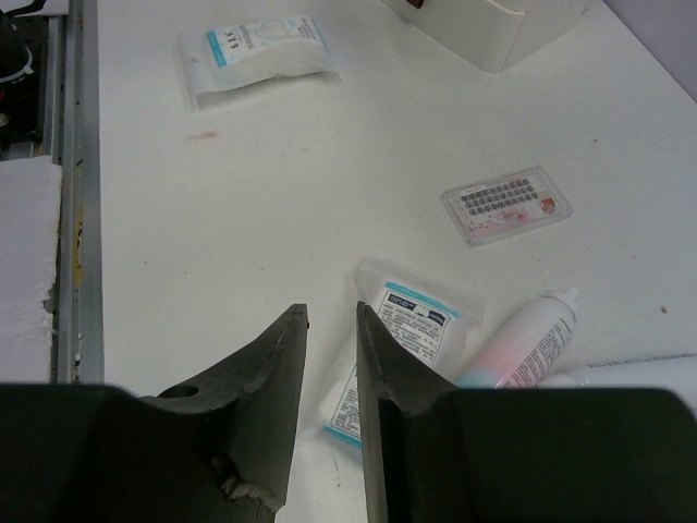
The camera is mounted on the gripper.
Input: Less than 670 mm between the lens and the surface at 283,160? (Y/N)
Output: Y
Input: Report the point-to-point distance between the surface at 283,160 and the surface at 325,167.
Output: A string stretched from the surface at 283,160 to the surface at 325,167 would measure 43 mm.
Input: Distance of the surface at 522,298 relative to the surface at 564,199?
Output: A straight line from the surface at 564,199 to the surface at 522,298 would be 133 mm long.
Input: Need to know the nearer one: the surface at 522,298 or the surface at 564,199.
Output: The nearer to the camera, of the surface at 522,298 and the surface at 564,199, is the surface at 522,298.
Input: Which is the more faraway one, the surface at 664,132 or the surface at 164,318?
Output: Ranking the surface at 664,132 and the surface at 164,318 by depth, the farther comes out as the surface at 664,132.
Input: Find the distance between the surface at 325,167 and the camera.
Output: In this image, the depth of the surface at 325,167 is roughly 439 mm.
